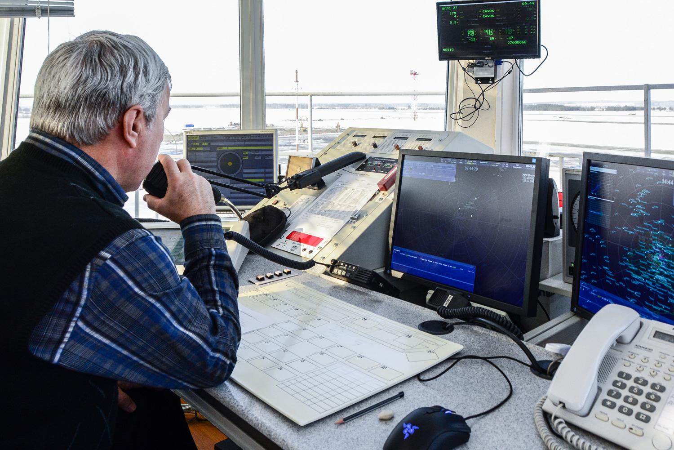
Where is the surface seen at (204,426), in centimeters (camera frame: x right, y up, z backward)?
(-56, -86, -231)

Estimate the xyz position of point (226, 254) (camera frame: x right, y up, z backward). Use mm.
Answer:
(-211, -56, -1038)

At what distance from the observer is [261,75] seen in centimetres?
309

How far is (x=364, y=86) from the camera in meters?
5.25

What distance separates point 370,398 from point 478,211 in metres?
0.60

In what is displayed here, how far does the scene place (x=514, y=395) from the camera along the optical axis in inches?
37.4

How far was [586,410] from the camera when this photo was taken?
80 cm

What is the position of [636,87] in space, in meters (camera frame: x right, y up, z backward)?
(2.05, 0.94, -3.72)

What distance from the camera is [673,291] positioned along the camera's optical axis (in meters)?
0.93

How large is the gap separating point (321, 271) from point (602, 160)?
851mm

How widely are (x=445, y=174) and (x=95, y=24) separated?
232 cm

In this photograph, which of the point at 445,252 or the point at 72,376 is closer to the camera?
the point at 72,376

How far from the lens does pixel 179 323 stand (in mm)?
839

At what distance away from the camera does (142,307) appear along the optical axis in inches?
31.4

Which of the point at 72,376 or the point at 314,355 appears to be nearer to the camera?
the point at 72,376

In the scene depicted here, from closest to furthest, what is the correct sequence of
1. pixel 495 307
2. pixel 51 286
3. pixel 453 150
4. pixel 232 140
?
1. pixel 51 286
2. pixel 495 307
3. pixel 453 150
4. pixel 232 140

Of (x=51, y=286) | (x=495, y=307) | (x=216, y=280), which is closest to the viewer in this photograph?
(x=51, y=286)

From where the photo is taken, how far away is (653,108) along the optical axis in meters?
3.64

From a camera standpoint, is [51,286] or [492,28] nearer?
[51,286]

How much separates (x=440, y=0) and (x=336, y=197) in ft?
7.06

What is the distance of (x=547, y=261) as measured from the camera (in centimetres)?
155

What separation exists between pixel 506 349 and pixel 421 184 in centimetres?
53

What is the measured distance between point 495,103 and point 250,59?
1640mm
